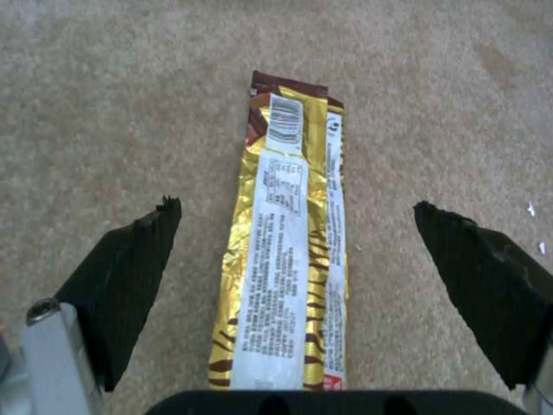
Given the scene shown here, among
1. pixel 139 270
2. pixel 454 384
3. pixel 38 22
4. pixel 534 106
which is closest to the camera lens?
pixel 139 270

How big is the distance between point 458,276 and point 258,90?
0.165 m

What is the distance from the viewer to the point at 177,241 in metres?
0.161

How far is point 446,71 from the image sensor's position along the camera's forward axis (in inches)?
12.15

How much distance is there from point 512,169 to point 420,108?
96 mm

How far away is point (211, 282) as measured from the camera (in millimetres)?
157

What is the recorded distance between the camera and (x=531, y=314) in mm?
70

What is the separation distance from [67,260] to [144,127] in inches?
3.04

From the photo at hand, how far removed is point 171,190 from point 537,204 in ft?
1.013

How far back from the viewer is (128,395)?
12.7cm

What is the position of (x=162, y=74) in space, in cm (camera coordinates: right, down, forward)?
(-8.6, -7.6, 21.1)

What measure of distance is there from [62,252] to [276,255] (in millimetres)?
111

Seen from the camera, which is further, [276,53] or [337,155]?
[276,53]

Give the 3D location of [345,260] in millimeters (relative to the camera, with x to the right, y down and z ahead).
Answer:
(43, 24, 173)

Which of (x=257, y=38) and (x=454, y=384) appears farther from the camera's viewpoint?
(x=257, y=38)

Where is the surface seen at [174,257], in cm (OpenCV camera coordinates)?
(-5.7, 2.0, 15.8)

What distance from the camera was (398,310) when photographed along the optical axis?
0.176 meters

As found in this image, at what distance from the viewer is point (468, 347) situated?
17.7 cm

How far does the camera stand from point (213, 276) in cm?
15.8

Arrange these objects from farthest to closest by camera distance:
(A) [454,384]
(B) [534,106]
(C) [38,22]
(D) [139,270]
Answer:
1. (B) [534,106]
2. (C) [38,22]
3. (A) [454,384]
4. (D) [139,270]

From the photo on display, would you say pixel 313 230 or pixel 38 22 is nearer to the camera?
pixel 313 230

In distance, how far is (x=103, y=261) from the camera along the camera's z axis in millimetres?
77
